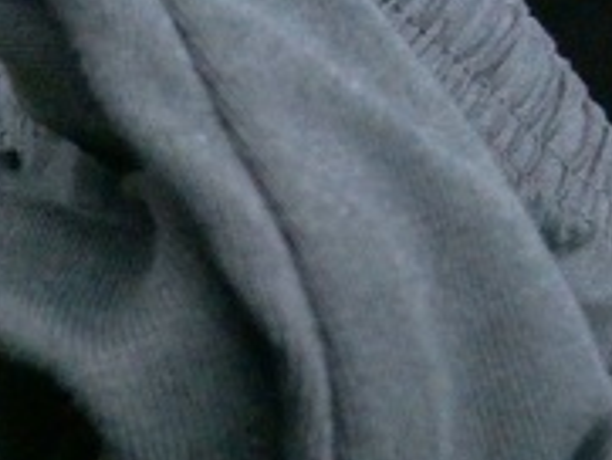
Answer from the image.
**Question:** What's the range from the camera to the spot at pixel 133,18 in centimetres?
**Answer:** 7

**Question:** Determine whether the spot at pixel 234,339 is positioned at a distance of less than 8.3 centimeters from the camera.
**Answer:** Yep.

**Question:** Is the gap between the camera and the cloth at 309,299 smaller than 2.9 centimeters?
**Answer:** Nope.

**Question:** What depth would a depth sensor at the camera report for the spot at pixel 458,346 in centimetres?
**Answer:** 7

